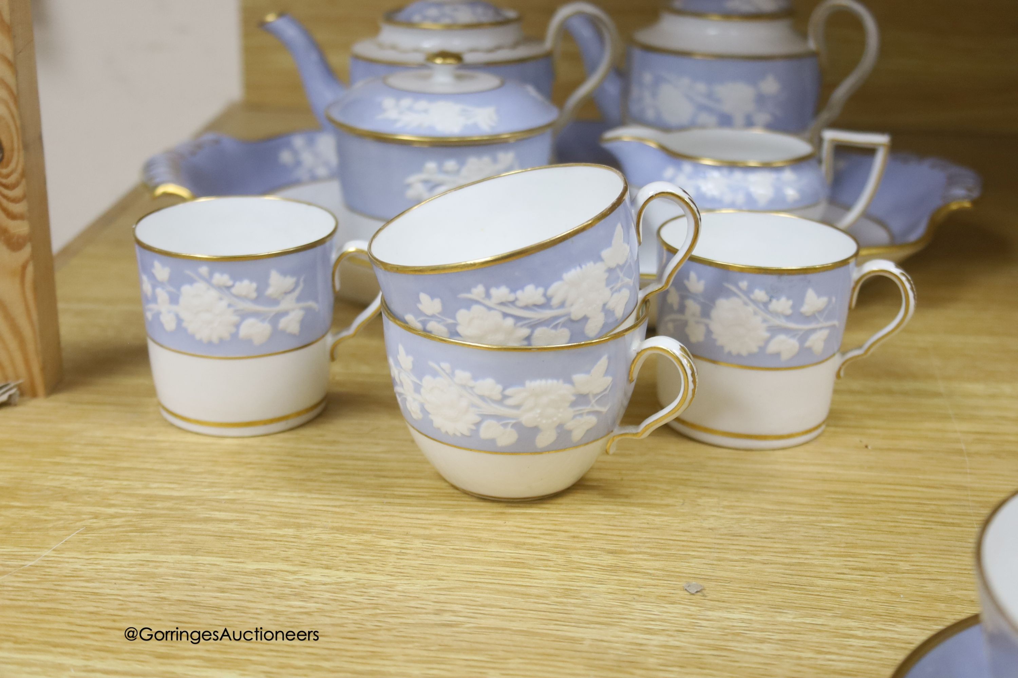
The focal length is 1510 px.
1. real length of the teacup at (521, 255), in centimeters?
Lengthwise, the teacup at (521, 255) comes in at around 11.6 centimeters.
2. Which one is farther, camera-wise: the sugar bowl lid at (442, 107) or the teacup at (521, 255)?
Of the sugar bowl lid at (442, 107) and the teacup at (521, 255), the one with the larger depth is the sugar bowl lid.
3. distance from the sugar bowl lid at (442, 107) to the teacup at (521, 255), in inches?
The teacup at (521, 255) lies at a distance from the sugar bowl lid at (442, 107) of about 5.9 inches.
